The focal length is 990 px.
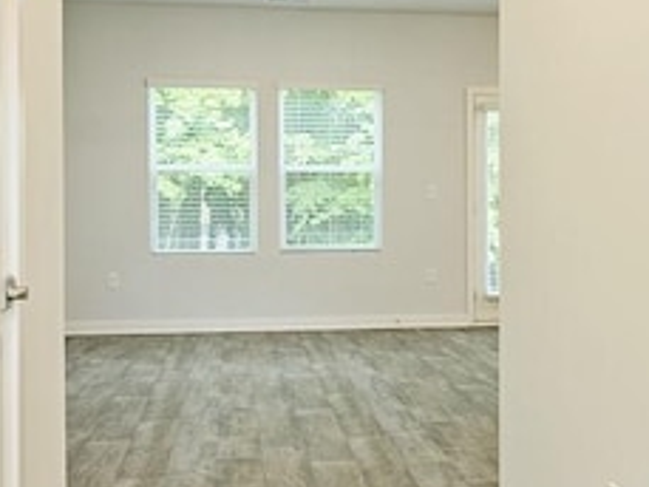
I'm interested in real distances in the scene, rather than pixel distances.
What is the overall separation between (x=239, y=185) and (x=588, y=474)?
6.20 m

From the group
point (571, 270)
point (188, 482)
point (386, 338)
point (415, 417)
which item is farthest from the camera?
point (386, 338)

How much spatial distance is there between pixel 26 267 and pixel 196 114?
596cm

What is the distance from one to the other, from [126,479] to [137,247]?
4.30 metres

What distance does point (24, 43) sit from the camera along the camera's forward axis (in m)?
2.32

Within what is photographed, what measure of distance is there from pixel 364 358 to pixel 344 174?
2.00 metres

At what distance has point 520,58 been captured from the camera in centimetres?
279

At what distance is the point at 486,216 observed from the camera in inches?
329

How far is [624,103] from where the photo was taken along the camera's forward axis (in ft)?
6.62

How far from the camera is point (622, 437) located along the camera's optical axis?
6.79 feet

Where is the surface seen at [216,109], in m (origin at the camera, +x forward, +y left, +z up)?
(8.20, 0.85, 1.10)

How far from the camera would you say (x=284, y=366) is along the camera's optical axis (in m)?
6.60

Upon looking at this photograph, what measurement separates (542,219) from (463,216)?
19.2ft

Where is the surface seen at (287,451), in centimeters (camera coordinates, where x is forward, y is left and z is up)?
(446, 15, -92)

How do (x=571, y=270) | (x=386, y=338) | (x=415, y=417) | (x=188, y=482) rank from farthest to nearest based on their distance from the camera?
(x=386, y=338) → (x=415, y=417) → (x=188, y=482) → (x=571, y=270)

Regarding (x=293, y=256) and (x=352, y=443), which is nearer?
(x=352, y=443)

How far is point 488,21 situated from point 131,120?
10.0ft

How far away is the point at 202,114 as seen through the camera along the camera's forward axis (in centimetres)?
820

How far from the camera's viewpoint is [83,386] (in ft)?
19.7

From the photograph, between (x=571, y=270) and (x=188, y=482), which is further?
(x=188, y=482)

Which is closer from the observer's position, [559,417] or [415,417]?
[559,417]

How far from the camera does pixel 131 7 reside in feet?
26.6

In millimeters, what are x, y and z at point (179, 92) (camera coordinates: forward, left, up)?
(8175, 1143, 1232)
